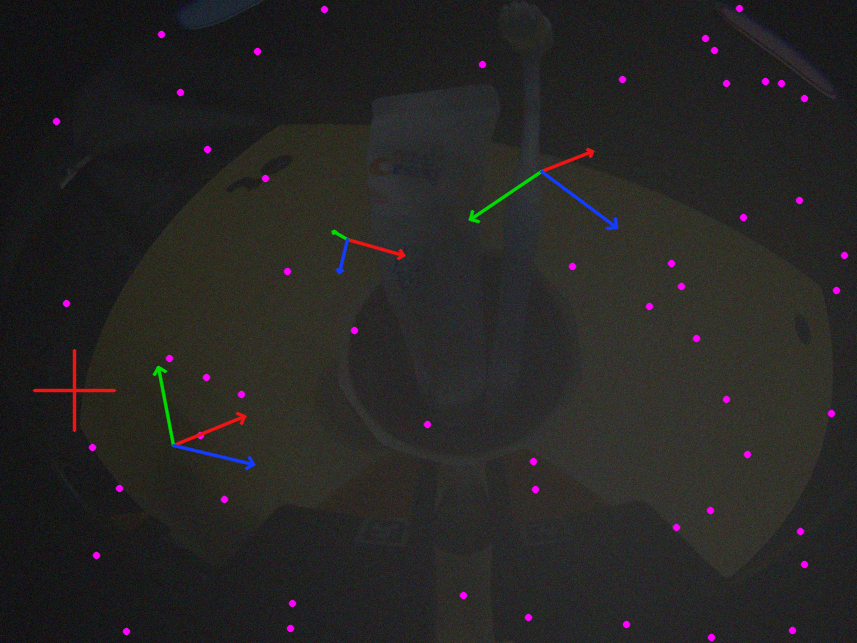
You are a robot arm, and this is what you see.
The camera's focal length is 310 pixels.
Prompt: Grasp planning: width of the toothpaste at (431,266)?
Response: about 0.031 metres

